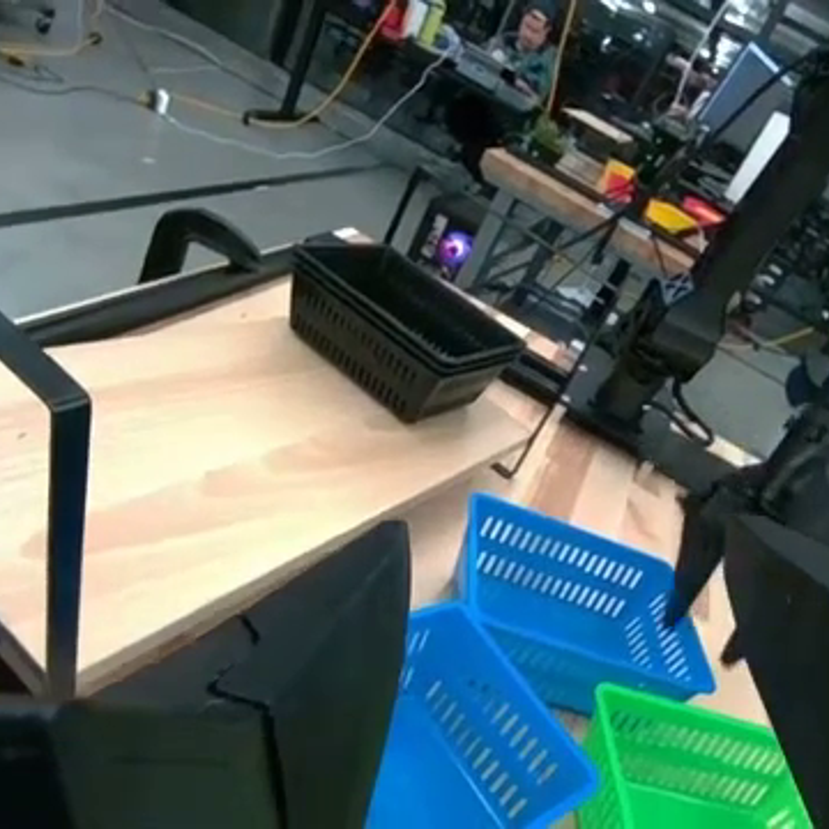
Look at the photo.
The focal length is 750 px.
Query: Give me the in-plane correction for aiming the gripper at the green basket located at (691, 763). Round it.
Result: Right 0.10 m, down 0.26 m.
Query: Does the blue basket located at (487, 767) appear on the left or right relative to the tool tip?
Result: Left.
Query: Distance the end effector must still advance to draw level with the green basket located at (691, 763)? Round it.
Result: 0.23 m.
Query: what's the forward distance to the blue basket located at (487, 767) from the fingertips along the approach axis
Round it.
Result: 0.18 m.
